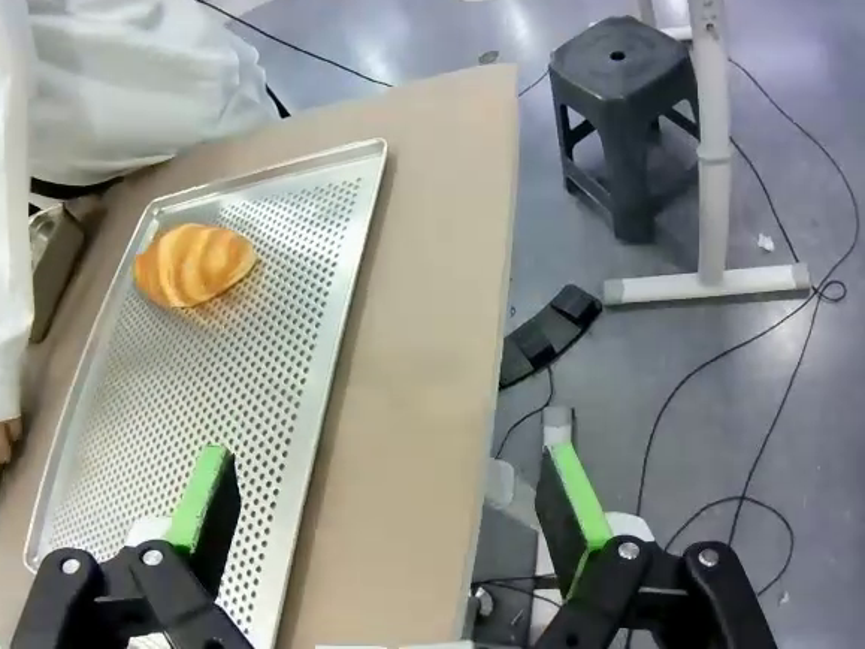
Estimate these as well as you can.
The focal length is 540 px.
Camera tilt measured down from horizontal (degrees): 55 deg
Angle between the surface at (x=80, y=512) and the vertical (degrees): 90 deg
